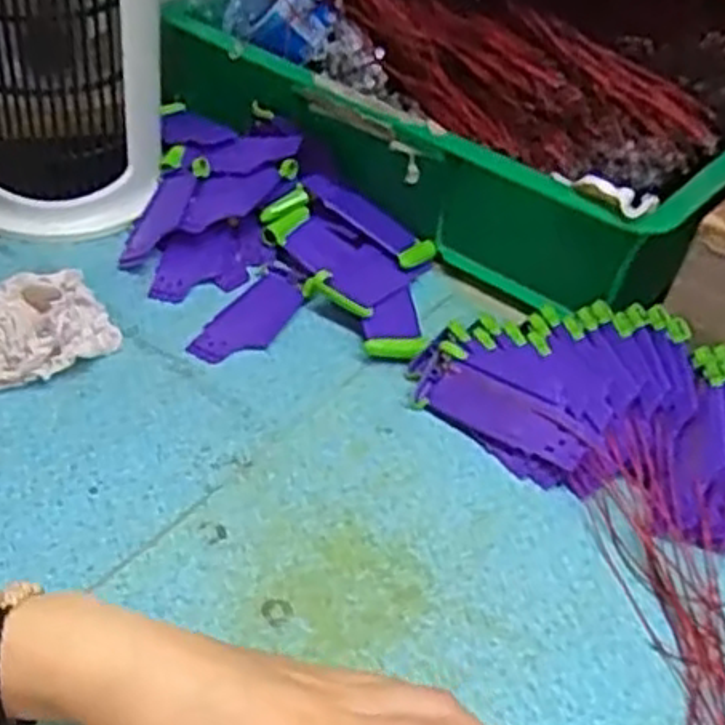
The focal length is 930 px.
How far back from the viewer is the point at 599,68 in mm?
588

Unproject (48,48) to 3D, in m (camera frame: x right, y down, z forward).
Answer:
(-0.188, -0.187, 0.549)

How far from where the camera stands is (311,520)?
0.438m

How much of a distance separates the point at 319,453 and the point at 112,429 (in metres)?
0.106

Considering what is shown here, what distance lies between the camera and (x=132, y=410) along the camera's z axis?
475 millimetres

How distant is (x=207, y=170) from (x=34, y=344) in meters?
0.188

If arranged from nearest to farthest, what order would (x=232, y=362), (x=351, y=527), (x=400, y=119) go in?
(x=351, y=527)
(x=232, y=362)
(x=400, y=119)

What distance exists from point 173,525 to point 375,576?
0.096m

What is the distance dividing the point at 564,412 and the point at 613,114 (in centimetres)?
20.0

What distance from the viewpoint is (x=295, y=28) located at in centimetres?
63.9

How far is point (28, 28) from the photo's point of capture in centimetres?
52.0

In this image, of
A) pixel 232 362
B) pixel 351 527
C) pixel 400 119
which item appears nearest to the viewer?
pixel 351 527

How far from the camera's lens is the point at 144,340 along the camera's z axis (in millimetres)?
516

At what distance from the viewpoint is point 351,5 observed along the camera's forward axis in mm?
630

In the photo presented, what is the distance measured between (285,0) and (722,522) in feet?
1.349

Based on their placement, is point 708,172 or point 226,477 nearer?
point 226,477

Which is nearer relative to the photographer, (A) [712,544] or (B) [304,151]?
(A) [712,544]

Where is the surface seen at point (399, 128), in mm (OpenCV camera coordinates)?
(17, -133, 565)

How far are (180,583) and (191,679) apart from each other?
119 mm

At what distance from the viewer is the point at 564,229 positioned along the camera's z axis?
58.2 cm

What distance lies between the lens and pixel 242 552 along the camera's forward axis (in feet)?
1.370

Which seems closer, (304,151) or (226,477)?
(226,477)

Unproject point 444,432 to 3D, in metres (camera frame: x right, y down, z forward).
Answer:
(0.039, 0.037, 0.490)
